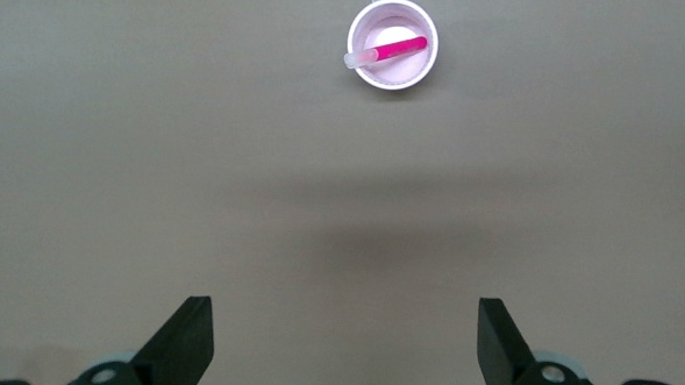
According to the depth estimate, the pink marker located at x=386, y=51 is 47.9 cm from the camera.
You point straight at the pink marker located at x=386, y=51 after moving 2.1 cm right and 12.5 cm up.
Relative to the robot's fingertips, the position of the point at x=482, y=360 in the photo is lower.
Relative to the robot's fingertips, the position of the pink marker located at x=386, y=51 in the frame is higher.
